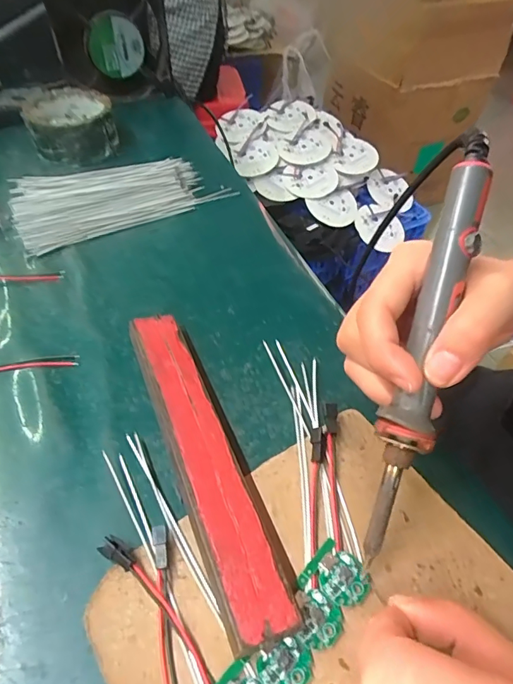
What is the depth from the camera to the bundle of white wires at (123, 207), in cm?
42.3
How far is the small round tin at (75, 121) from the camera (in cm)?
47.5
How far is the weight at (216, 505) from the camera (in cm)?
24.7
